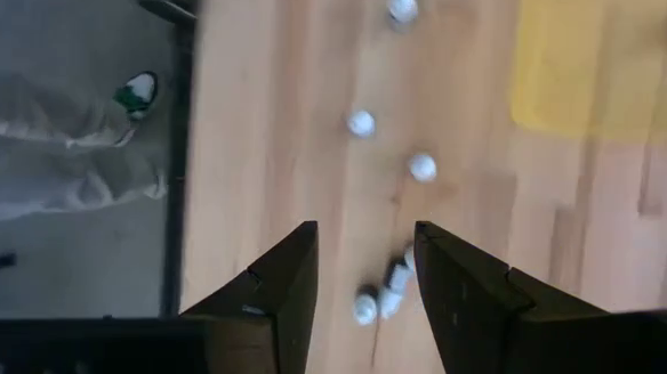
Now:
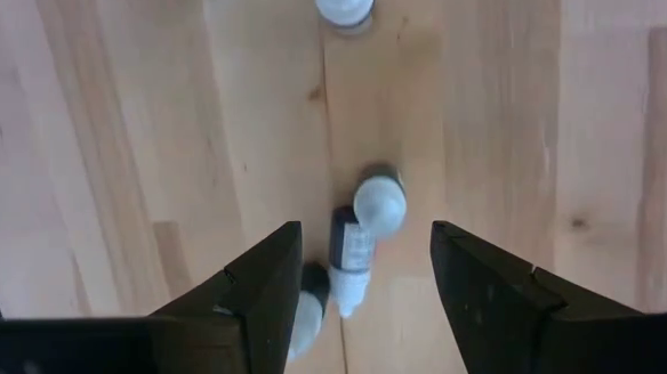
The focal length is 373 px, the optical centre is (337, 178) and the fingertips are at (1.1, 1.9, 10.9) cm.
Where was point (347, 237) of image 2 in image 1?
[396, 271]
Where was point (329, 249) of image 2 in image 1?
[383, 277]
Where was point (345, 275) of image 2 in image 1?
[390, 292]
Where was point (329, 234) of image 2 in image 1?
[383, 270]
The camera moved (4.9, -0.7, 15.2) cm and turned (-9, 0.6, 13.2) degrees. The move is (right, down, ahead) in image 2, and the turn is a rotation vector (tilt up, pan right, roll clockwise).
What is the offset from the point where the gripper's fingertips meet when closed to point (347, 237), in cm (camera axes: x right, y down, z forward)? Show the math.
Same point in image 1: (396, 271)
Lens distortion: small
Corrected for the turn = (396, 271) rotated by (9, -0.6, -13.2) degrees = (403, 196)
Shift in x = 403 − 347 = 56 px
Pixels from centre = 403 − 337 = 66 px
Depth = (focal length × move right − pixels from centre × move ahead) / shift = (373 × 4.9 − 66 × 15.2) / 56 = (1827.7 − 1003.2) / 56 = 824.5 / 56 = 14.7 cm
Right of the camera = (x − centre x) × depth / focal length = (347 − 337) × 14.7 / 373 = 0.4 cm
Down from the camera = (y − centre y) × depth / focal length = (237 − 178) × 14.7 / 373 = 2.3 cm
Offset = (right, down, depth) − fingertips = (0.4, 2.3, 14.7) − (1.1, 1.9, 10.9) = (-0.7, 0.4, 3.8) cm
Would the fingertips close on that exact spot? no
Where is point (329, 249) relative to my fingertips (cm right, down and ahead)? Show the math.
Same point in image 1: (383, 277)
Lens distortion: small
Corrected for the turn = (383, 277) rotated by (9, -0.6, -13.2) degrees = (392, 205)
Shift in x = 392 − 329 = 63 px
Pixels from centre = 392 − 337 = 55 px
Depth = (focal length × move right − pixels from centre × move ahead) / shift = (373 × 4.9 − 55 × 15.2) / 63 = (1827.7 − 836) / 63 = 991.7 / 63 = 15.7 cm
Right of the camera = (x − centre x) × depth / focal length = (329 − 337) × 15.7 / 373 = -0.3 cm
Down from the camera = (y − centre y) × depth / focal length = (249 − 178) × 15.7 / 373 = 3.0 cm
Offset = (right, down, depth) − fingertips = (-0.3, 3.0, 15.7) − (1.1, 1.9, 10.9) = (-1.4, 1.1, 4.8) cm
Would the fingertips close on that exact spot? no
